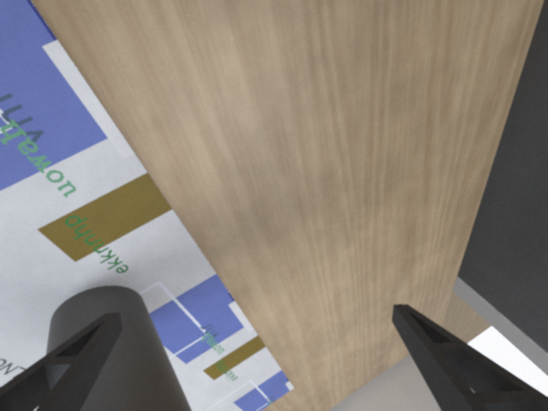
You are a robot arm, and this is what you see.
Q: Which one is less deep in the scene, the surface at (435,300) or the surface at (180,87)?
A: The surface at (180,87).
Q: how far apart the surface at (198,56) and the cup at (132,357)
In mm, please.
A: About 154 millimeters.
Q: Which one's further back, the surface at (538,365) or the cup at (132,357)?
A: The surface at (538,365).
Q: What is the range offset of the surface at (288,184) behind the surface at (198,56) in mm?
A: About 77 millimeters.
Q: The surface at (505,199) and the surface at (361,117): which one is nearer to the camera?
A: The surface at (361,117).
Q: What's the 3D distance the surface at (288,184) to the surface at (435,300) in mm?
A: About 412 millimeters.
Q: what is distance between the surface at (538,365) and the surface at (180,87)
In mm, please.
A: About 2771 millimeters.
